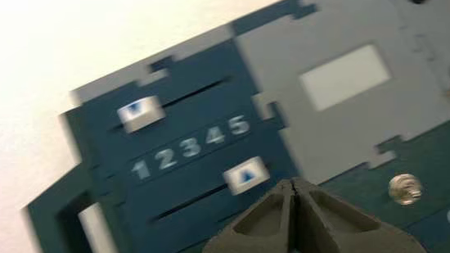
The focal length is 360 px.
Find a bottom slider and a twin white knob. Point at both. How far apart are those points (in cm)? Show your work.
Bottom slider: at (245, 175), depth ≈ 19.5 cm
Twin white knob: at (138, 112), depth ≈ 18.7 cm
Difference in the image plane ≈ 6.5 cm
Depth difference = 19.5 - 18.7 = 0.8 cm
Distance = sqrt(difference in the image plane^2 + depth difference^2) = sqrt(6.5^2 + 0.8^2) = 6.5 cm
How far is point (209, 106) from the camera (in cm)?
20.2
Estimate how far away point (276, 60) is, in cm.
20.8
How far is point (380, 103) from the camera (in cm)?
20.6
